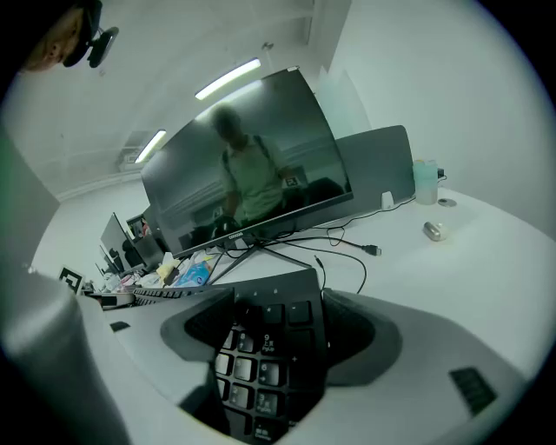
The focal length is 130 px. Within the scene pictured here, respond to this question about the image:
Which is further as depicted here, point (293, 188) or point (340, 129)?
point (340, 129)

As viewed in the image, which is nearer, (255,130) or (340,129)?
(255,130)

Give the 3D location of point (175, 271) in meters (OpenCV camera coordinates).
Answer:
(-0.452, 0.208, 0.486)

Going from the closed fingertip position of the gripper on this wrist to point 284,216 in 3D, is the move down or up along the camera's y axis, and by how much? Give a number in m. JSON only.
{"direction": "up", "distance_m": 0.073}

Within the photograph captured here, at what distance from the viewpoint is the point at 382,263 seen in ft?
0.67

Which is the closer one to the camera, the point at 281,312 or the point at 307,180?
the point at 281,312

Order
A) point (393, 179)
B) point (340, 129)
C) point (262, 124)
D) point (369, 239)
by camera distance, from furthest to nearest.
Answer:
point (340, 129) → point (393, 179) → point (369, 239) → point (262, 124)

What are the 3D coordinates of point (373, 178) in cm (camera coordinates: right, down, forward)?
(29.6, -14.2, 33.2)

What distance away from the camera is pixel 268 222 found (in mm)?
316

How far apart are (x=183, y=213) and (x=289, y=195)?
0.32 metres

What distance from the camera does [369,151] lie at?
0.30m

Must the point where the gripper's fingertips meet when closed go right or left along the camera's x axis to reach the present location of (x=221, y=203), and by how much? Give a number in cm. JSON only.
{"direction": "left", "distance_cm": 13.2}

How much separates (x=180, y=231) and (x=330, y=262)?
1.470 ft

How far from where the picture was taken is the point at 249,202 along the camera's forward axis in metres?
0.31

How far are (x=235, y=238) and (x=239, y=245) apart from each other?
16.2cm

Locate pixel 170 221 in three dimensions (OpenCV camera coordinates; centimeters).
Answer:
(-35.0, -1.4, 36.9)

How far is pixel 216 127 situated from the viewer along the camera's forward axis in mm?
268

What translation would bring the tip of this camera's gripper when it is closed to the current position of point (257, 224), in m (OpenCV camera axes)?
(-0.038, -0.055, 0.215)

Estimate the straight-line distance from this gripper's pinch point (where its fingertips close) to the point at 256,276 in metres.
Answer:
0.24

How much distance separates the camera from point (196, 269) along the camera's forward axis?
39.0 centimetres

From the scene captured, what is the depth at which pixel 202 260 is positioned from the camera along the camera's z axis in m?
0.56

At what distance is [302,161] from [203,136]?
0.26 meters

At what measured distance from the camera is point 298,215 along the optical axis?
0.983ft

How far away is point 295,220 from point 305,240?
2.91 inches

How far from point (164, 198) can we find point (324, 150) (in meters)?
0.48

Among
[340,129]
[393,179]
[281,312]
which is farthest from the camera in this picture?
[340,129]

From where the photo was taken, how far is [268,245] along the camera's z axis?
1.493 feet
